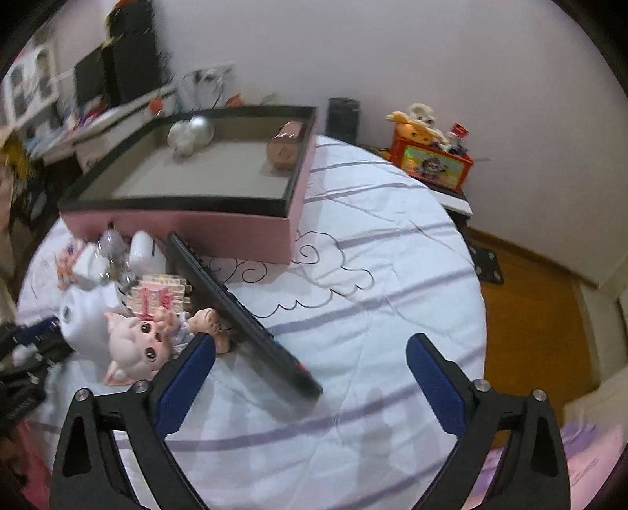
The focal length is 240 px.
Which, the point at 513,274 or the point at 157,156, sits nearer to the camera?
the point at 157,156

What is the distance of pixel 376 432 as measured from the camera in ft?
0.38

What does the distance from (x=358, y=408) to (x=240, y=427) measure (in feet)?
0.23

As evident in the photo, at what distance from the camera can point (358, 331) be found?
155 millimetres

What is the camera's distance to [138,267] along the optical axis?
0.14 meters

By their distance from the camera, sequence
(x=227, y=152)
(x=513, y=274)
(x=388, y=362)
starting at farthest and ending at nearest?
(x=513, y=274)
(x=227, y=152)
(x=388, y=362)

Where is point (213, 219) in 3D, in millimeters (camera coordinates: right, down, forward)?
(-67, -34, 157)

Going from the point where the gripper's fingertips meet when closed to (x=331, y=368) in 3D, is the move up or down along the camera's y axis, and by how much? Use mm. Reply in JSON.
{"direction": "down", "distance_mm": 25}

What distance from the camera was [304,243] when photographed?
201mm

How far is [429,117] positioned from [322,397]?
36.14 inches

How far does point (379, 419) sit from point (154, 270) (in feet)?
0.60

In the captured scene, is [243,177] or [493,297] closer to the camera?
[243,177]

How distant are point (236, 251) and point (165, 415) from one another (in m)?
0.14

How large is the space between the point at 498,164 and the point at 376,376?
1.32 m

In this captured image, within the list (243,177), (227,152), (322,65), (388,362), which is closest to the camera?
(388,362)

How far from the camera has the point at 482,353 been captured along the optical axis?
148 mm

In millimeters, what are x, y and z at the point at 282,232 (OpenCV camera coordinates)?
(-18, -25, 162)

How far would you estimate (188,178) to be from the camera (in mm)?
256

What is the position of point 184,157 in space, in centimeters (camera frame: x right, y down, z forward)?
(-18.1, -16.1, 29.1)

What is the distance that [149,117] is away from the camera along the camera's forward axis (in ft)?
2.62

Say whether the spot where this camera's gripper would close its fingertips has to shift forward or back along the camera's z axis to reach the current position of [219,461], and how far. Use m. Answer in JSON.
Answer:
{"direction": "back", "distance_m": 0.030}

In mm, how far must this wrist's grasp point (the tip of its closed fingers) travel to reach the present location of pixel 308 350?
23

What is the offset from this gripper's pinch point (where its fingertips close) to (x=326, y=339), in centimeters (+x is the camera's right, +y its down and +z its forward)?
(1.0, 0.9, 2.3)

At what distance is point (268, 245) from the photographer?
0.568 ft

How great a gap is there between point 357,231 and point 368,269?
42 millimetres

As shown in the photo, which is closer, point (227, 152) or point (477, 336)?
point (477, 336)

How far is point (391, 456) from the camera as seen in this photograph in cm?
10.5
